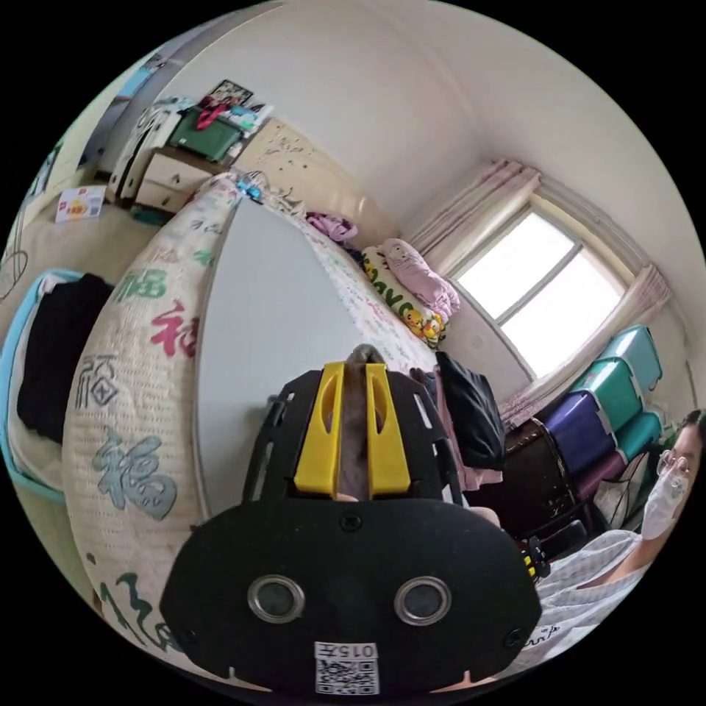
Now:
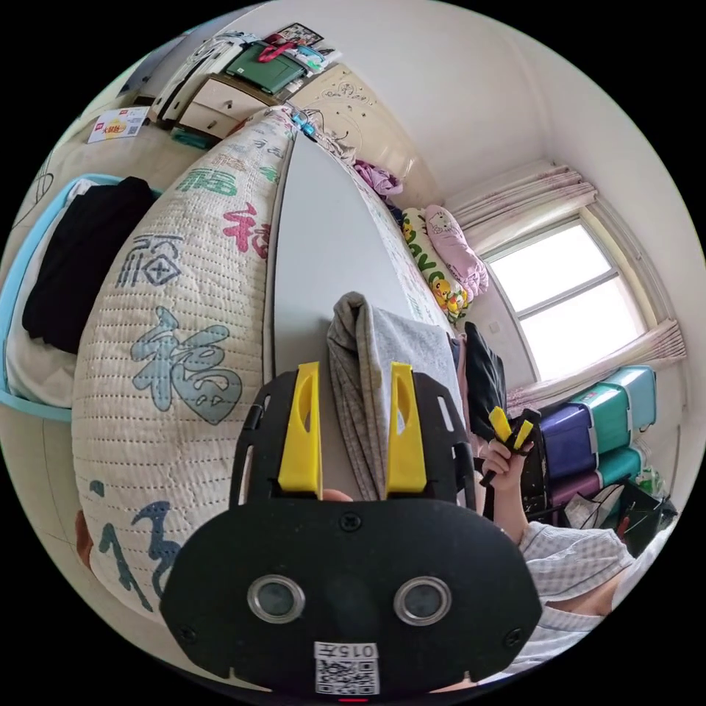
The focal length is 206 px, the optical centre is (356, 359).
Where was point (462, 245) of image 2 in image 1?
[424, 270]
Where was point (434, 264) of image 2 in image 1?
[401, 296]
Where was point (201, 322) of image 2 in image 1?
[137, 436]
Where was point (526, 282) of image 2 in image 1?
[497, 288]
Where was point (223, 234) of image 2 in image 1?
[151, 344]
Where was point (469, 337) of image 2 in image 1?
[443, 367]
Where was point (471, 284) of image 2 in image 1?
[442, 306]
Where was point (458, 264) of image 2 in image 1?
[424, 290]
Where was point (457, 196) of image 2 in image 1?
[411, 223]
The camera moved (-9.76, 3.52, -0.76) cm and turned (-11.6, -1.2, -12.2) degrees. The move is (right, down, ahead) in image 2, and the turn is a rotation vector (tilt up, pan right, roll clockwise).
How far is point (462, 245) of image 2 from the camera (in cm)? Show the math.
In image 1: (424, 270)
Lens distortion: too large to triangulate
Estimated depth ~ 140.9 cm
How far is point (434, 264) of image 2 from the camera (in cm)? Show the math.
In image 1: (401, 296)
Lens distortion: too large to triangulate
Estimated depth ~ 149.6 cm
